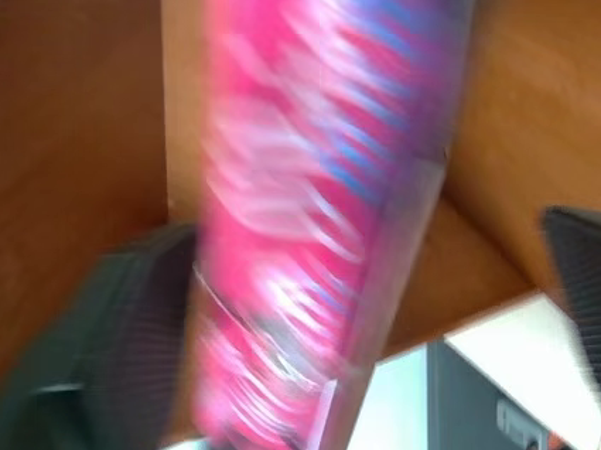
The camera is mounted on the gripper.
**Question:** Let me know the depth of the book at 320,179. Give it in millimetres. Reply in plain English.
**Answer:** From the lens, the book at 320,179 is about 90 millimetres away.

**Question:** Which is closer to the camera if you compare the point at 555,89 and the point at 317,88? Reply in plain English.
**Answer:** Of the point at 555,89 and the point at 317,88, the lower depth value goes to the point at 317,88.

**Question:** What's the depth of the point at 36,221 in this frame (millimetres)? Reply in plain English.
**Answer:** The estimated depth of the point at 36,221 from the camera is 210 millimetres.

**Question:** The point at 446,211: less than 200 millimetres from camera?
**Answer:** no

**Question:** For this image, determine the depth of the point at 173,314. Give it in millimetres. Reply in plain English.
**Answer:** The point at 173,314 lies at roughly 93 millimetres from the camera.

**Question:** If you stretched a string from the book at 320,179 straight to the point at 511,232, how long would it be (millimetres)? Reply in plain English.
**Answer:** Measured point to point, the book at 320,179 and the point at 511,232 are 249 millimetres apart.

